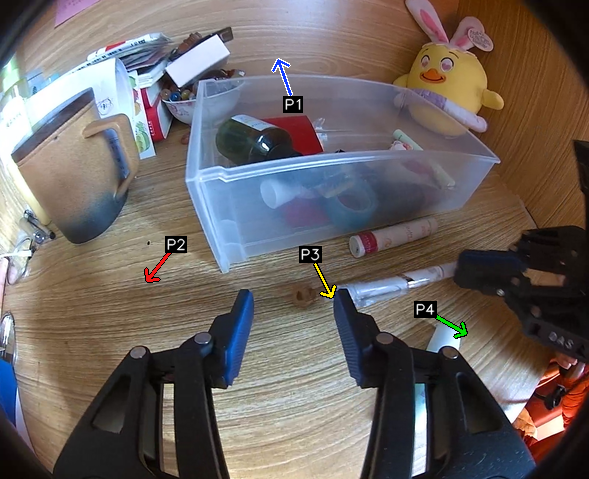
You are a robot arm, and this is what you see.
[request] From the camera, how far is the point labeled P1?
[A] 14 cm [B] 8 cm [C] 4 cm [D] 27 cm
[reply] [D]
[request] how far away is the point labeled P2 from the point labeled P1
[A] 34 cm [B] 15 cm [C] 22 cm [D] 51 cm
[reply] [A]
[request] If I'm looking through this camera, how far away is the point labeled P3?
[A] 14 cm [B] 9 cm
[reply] [A]
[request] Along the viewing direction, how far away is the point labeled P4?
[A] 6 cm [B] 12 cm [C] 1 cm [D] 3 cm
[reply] [B]
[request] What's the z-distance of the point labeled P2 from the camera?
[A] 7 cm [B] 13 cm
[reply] [B]
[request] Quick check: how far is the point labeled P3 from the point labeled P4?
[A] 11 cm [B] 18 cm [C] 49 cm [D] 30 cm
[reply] [A]
